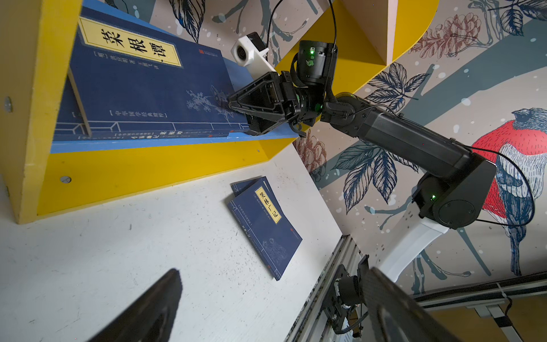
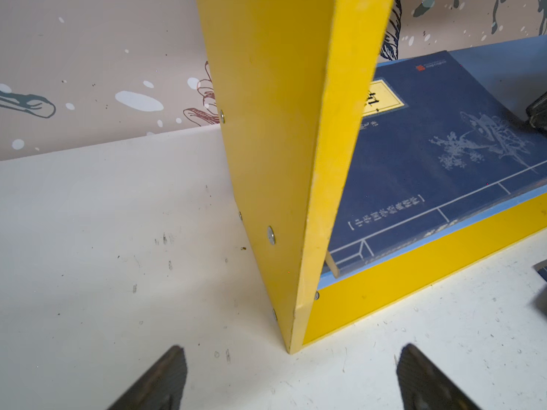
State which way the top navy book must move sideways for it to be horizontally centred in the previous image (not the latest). right
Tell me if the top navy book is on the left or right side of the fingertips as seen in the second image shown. right
